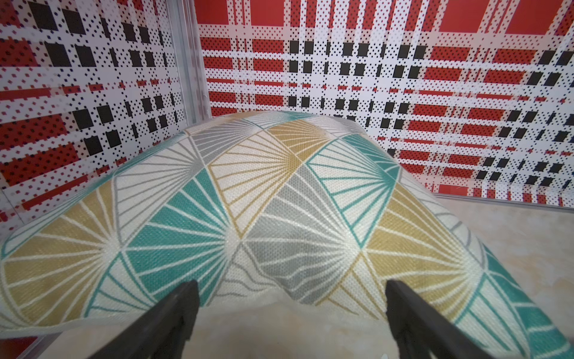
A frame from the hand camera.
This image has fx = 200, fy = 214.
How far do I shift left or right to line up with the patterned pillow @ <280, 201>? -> left: 0.3 inches
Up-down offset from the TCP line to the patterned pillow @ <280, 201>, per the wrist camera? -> up: 0.3 inches
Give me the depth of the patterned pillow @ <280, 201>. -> 5.6 inches
